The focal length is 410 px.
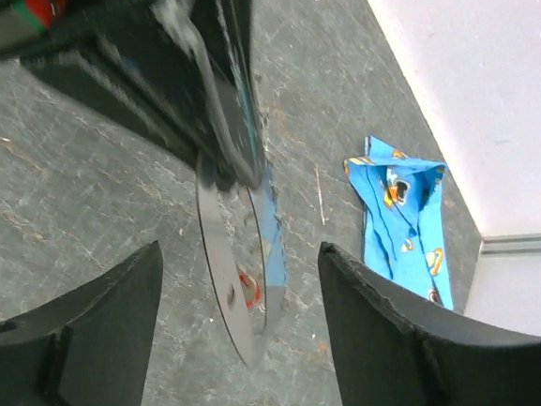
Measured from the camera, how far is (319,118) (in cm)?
48.4

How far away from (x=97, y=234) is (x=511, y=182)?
0.692m

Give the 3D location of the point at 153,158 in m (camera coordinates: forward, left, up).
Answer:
(0.323, 0.095, 0.036)

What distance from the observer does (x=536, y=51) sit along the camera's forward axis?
0.579 meters

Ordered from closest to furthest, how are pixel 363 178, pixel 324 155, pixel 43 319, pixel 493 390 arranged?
pixel 493 390, pixel 43 319, pixel 324 155, pixel 363 178

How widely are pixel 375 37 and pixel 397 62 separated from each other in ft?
0.200

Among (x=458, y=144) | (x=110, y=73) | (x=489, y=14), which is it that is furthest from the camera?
(x=458, y=144)

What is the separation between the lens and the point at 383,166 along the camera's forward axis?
537 mm

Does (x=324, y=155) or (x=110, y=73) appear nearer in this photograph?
(x=110, y=73)

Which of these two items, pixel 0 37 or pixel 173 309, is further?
pixel 173 309

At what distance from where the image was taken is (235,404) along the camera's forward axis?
34.5cm

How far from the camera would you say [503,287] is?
73.2 centimetres

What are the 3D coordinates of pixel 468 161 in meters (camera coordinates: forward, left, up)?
(0.732, -0.346, 0.072)

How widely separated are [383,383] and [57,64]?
106 mm

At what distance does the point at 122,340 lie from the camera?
98 millimetres

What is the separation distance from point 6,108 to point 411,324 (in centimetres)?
27.8

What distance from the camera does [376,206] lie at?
524 mm

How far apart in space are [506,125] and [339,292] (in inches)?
26.01

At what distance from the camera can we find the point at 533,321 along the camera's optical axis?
657 mm

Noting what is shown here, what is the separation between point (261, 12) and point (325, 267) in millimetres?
375

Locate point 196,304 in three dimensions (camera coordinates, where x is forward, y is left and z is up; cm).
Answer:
(33.2, 6.2, -8.4)

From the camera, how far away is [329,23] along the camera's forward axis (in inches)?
20.77

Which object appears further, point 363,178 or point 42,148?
point 363,178
